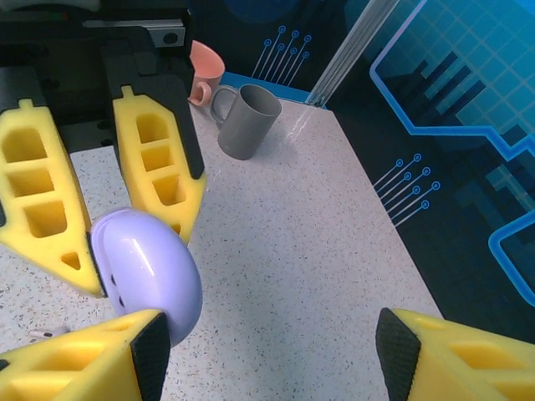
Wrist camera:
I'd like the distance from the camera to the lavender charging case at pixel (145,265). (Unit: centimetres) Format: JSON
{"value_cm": 9.5}
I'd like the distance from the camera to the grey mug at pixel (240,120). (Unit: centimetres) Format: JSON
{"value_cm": 54.9}
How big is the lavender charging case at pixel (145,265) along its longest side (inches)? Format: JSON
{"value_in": 1.8}
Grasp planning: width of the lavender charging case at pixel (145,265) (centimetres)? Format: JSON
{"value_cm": 2.9}
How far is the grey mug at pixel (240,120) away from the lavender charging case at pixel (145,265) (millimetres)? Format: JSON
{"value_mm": 481}
